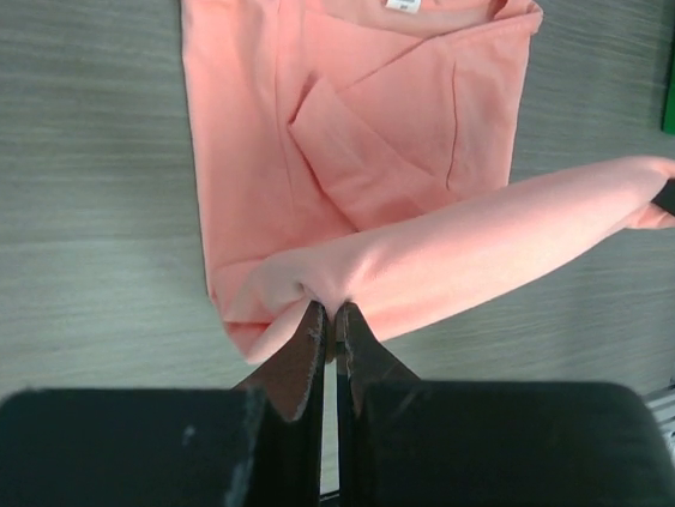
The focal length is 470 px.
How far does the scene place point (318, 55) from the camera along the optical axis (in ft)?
0.968

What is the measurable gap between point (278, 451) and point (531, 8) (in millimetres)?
406

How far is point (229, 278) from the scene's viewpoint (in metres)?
0.299

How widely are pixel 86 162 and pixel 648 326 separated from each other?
634 millimetres

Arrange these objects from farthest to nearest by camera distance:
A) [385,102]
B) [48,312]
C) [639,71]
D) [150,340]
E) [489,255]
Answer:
[639,71], [385,102], [150,340], [48,312], [489,255]

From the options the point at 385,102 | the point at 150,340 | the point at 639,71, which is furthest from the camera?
the point at 639,71

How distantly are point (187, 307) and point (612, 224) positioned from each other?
0.246 metres

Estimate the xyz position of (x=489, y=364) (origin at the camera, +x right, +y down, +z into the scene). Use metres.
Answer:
(0.149, 0.109, 0.457)

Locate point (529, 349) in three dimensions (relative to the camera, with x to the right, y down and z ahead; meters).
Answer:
(0.197, 0.099, 0.479)

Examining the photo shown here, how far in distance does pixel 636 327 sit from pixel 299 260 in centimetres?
56.4

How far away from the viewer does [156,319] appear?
29.5cm

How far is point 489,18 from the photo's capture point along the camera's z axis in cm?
34.6

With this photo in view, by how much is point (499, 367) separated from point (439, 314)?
320 millimetres

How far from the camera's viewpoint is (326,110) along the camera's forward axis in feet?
1.006

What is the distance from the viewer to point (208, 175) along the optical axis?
28.4 cm

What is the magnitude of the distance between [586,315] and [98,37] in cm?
51.3

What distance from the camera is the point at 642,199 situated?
235 mm

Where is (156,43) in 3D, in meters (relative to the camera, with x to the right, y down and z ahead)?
(-0.098, -0.113, 0.253)

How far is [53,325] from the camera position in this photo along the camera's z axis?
269 mm

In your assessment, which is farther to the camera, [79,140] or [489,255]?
[79,140]

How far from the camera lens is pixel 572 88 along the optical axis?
40.6cm

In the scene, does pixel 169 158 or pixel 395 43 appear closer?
pixel 169 158

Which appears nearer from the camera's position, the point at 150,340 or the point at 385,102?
the point at 150,340
